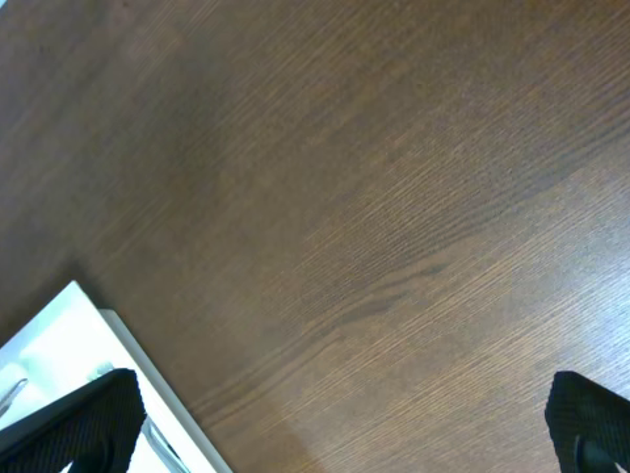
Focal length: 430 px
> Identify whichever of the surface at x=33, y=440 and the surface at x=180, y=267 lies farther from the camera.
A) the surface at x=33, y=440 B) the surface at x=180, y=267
B) the surface at x=180, y=267
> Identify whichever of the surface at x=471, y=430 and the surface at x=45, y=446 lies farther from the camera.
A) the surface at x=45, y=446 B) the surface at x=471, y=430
B) the surface at x=471, y=430
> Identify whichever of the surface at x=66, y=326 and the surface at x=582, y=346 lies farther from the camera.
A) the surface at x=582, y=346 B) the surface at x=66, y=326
B) the surface at x=66, y=326
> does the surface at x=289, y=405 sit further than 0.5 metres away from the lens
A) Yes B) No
B) No
